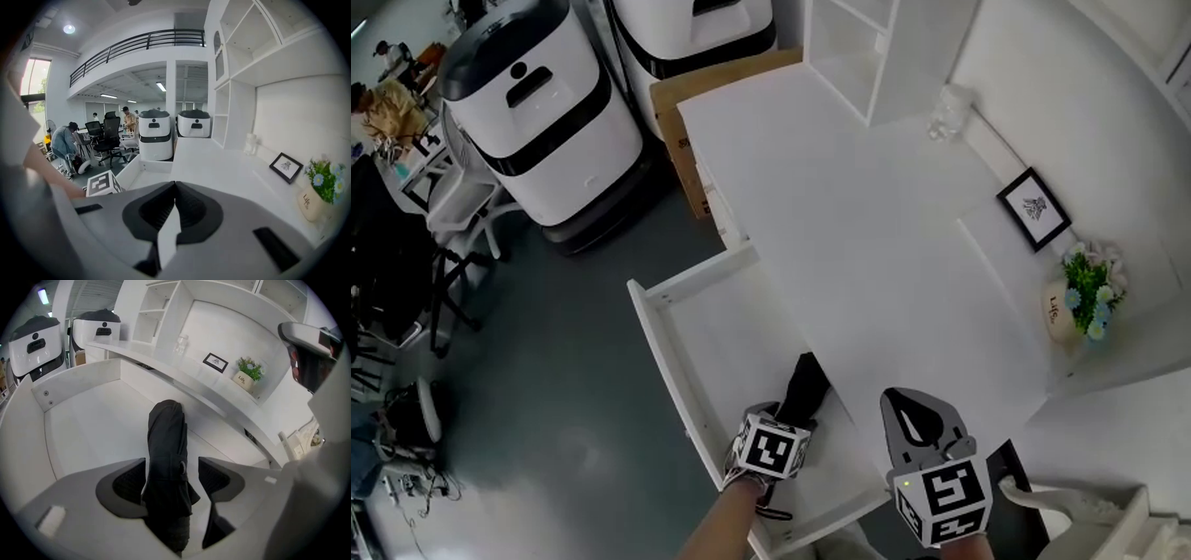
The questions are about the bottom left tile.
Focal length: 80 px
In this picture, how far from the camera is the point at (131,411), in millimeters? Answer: 192 mm
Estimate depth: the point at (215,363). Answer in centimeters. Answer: 45.7 cm
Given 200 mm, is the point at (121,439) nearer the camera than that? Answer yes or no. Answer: yes
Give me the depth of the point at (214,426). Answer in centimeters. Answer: 17.8 cm
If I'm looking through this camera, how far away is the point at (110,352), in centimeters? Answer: 19.0 cm
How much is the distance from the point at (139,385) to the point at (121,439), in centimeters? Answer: 17.1 cm
